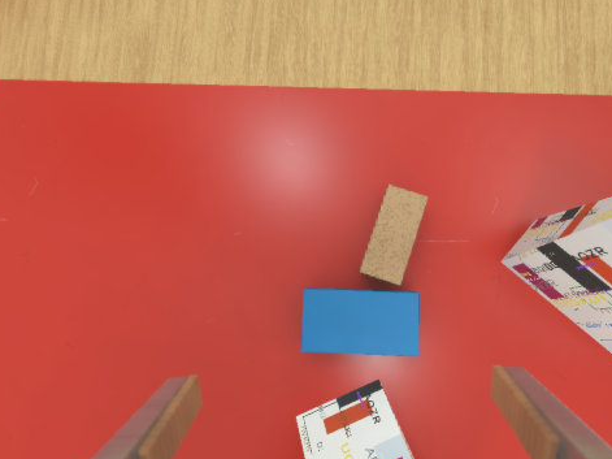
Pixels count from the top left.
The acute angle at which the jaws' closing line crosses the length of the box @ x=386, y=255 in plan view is 69°.
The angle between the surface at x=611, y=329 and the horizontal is 75°.
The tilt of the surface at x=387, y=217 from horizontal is 1°.
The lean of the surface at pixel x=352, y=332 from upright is 90°.
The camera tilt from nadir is 11°.
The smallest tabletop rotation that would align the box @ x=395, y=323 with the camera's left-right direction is 3°.
